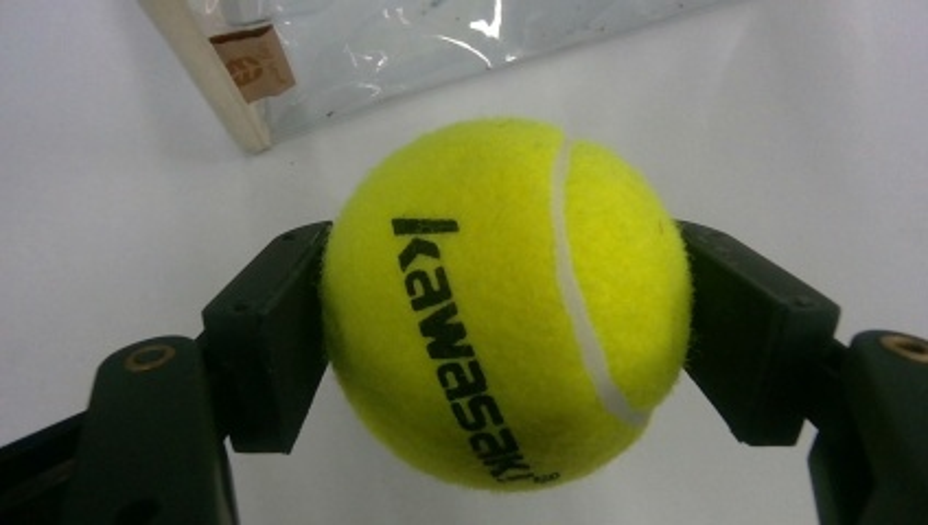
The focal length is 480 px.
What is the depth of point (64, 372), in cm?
18.1
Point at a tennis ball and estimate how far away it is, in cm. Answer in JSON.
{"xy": [506, 292], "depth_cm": 6.8}
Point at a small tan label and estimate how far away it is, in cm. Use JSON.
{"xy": [250, 49], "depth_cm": 13.3}
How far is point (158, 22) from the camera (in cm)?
11.1
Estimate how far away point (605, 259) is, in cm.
7.0
